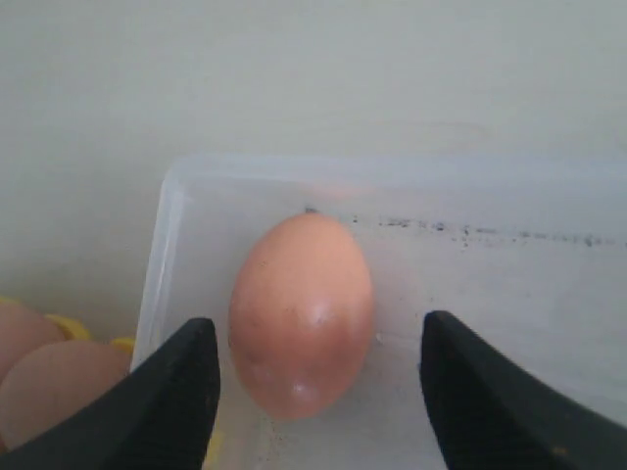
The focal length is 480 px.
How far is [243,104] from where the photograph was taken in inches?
8.43

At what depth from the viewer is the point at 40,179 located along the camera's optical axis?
0.29 metres

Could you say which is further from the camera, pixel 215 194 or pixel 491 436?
pixel 215 194

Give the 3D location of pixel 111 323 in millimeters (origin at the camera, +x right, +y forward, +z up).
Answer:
(-97, 235, -53)

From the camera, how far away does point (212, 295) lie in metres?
0.20

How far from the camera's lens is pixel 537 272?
14.2 centimetres

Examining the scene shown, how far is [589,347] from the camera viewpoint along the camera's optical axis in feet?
0.43

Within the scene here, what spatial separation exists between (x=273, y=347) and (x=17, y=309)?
11.1cm

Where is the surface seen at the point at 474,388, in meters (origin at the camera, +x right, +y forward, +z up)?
(0.029, 0.086, -0.031)

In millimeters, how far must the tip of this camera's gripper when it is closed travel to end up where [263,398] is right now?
27

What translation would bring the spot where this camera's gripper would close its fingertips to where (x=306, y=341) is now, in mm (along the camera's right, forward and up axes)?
(-3, 8, 0)

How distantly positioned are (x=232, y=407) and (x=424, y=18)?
0.520 feet

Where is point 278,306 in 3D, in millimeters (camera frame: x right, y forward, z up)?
(-9, 132, -25)

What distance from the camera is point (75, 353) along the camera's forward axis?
0.496 ft

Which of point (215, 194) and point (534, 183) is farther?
point (215, 194)

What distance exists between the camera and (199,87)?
23.0 centimetres

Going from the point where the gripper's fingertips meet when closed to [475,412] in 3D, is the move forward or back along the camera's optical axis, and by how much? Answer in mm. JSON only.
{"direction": "back", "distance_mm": 34}

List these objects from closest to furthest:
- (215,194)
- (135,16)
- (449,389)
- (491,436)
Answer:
(491,436) → (449,389) → (215,194) → (135,16)

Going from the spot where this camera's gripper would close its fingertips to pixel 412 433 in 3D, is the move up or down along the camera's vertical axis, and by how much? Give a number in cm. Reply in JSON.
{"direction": "down", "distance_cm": 3.5}

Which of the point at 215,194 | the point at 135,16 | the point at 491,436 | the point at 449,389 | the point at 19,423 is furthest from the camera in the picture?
the point at 135,16

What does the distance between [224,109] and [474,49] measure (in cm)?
11.0

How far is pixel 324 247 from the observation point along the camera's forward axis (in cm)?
14.1

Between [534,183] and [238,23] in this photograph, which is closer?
[534,183]

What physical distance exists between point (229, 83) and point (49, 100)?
14.2 centimetres

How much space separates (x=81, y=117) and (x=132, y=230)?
0.275ft

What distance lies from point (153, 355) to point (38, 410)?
0.236 feet

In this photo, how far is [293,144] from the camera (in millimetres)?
196
